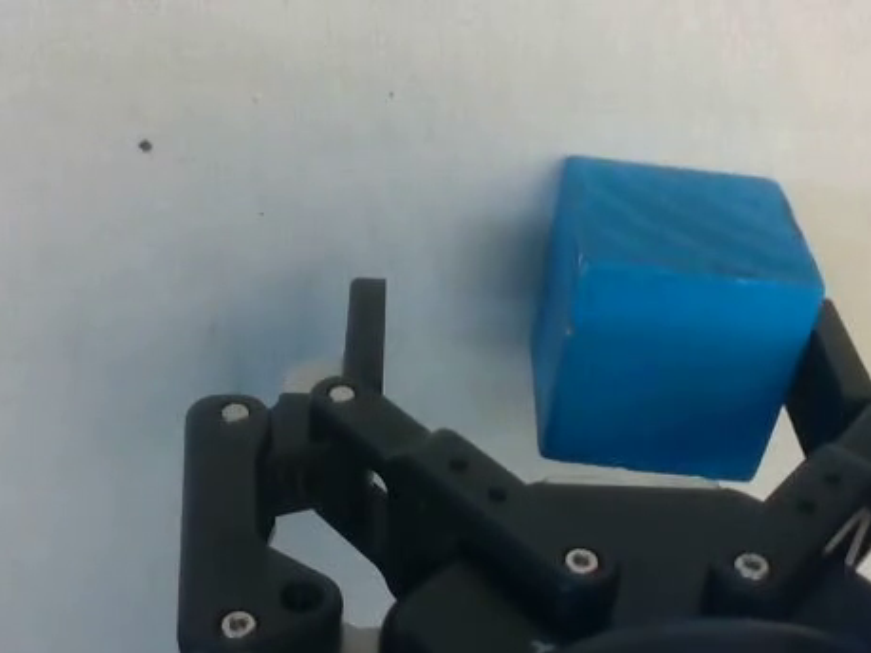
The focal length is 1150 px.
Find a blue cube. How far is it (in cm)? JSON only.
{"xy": [684, 295], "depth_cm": 22.7}
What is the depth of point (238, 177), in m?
0.265
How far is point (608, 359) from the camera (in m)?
0.237
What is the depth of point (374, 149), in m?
0.260
